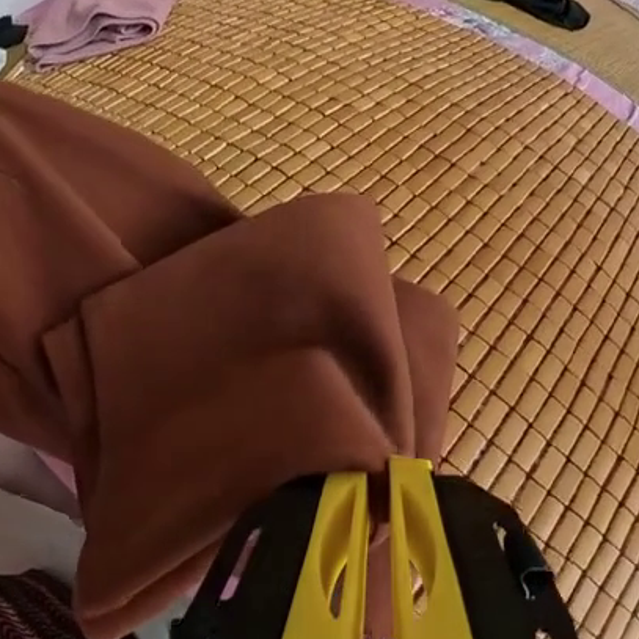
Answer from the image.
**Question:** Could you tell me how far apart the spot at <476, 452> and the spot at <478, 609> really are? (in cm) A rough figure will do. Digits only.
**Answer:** 27

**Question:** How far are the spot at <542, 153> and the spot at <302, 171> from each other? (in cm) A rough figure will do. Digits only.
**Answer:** 30

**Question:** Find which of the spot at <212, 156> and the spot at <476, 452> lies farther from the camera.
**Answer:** spot at <212, 156>

